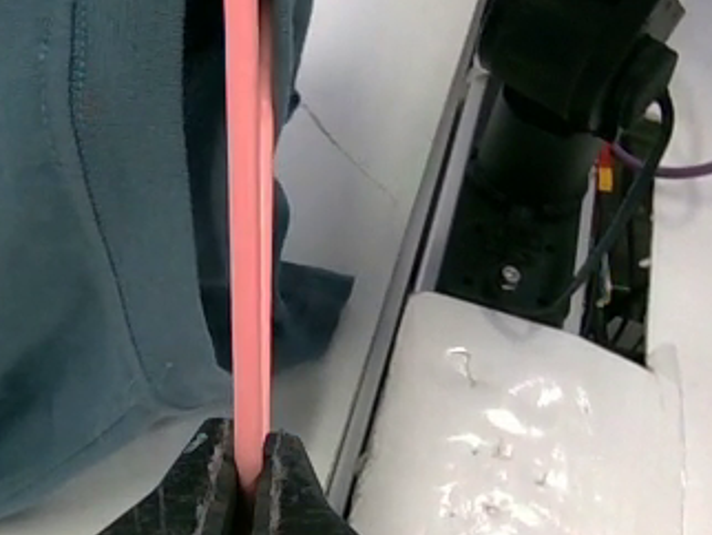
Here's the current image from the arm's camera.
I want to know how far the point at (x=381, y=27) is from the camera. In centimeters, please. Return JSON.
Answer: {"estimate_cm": 62.6}
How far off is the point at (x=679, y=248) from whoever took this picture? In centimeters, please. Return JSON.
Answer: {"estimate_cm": 52.6}
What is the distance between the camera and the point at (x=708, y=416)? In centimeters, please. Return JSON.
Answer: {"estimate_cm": 44.6}
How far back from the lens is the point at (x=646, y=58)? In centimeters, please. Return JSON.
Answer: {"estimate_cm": 40.8}
